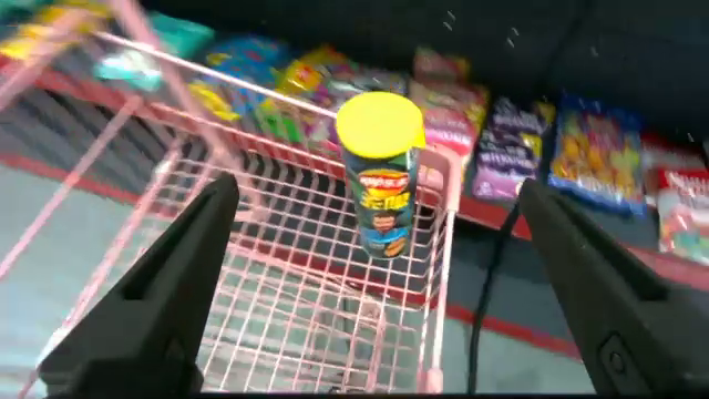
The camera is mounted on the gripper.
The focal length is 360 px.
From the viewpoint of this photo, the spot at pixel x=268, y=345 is 949 mm away.
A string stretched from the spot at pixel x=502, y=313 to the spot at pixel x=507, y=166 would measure 472 mm.
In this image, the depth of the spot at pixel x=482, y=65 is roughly 722 mm.
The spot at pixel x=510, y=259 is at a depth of 1013 mm.
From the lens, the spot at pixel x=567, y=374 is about 936 mm away.
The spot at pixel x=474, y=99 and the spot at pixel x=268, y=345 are 779 mm apart.
